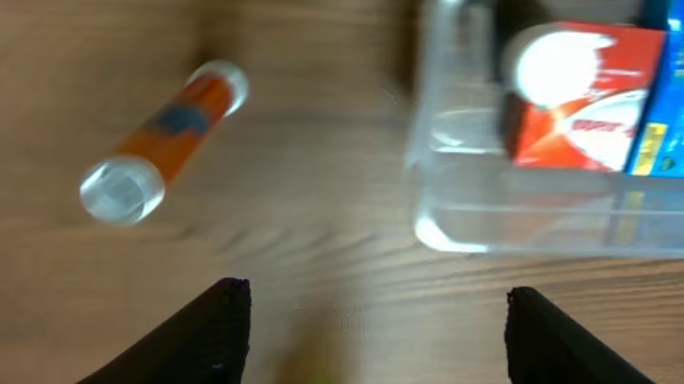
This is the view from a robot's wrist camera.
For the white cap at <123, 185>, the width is 3.0 cm.
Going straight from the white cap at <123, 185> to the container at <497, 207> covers 18.4 cm.
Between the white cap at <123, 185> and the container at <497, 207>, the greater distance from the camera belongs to the container.
